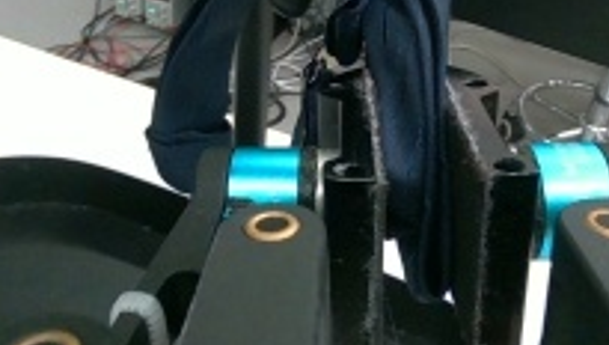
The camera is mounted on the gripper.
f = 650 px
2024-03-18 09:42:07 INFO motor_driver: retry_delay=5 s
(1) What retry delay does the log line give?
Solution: The log line gives a retry delay of 5 s.
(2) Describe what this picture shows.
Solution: A close-up of black gripper parts with bright blue fittings around dark navy fabric, with a white surface and tangled wires behind.
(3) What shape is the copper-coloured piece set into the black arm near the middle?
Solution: It is a round ring.
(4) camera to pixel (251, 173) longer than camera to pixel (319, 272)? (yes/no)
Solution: yes
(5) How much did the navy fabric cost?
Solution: Can't tell from the photo.
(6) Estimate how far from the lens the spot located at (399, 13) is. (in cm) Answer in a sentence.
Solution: From the lens, the spot located at (399, 13) is about 9.1cm away.
